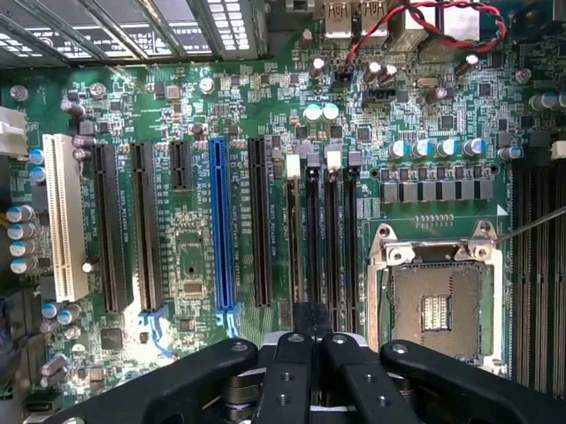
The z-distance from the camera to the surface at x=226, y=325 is 18.8 cm.
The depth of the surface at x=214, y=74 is 18.7 cm.
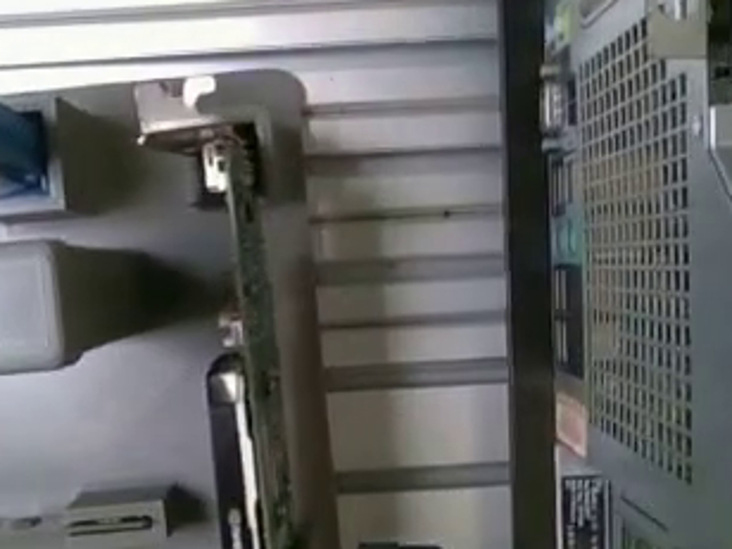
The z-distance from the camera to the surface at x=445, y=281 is 35.7 cm.
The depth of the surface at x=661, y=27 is 19.9 cm.
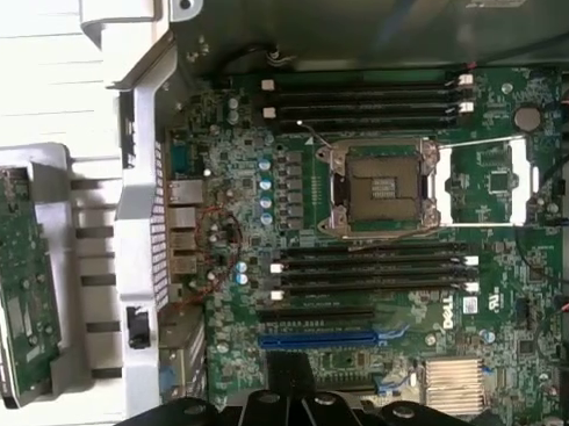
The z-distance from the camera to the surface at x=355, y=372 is 36.4 cm.
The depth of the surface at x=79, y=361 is 35.8 cm.
